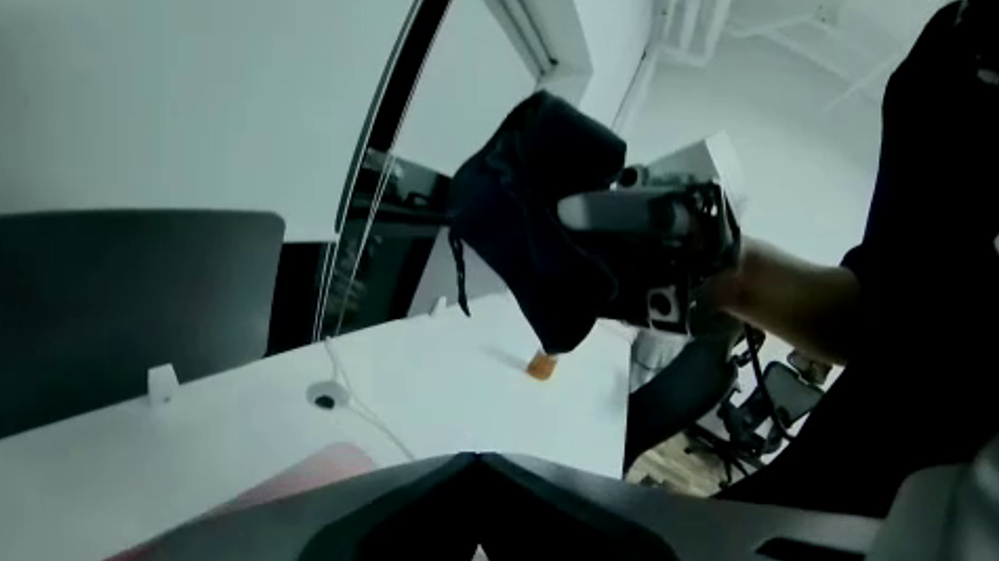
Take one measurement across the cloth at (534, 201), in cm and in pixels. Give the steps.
True size ~ 13.3 cm
Endpoints: (529, 321), (540, 92)
Apparent size = sqrt((540 - 529)**2 + (321 - 92)**2) = 229 px
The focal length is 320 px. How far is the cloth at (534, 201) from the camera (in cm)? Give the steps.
Distance = focal length * true size / apparent size = 320 * 13.3 / 229 = 18.6 cm
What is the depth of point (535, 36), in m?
0.95
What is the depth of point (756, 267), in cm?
21.3
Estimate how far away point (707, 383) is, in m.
0.66
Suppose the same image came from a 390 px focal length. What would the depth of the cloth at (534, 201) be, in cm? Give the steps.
Distance = focal length * true size / apparent size = 390 * 13.3 / 229 = 22.7 cm
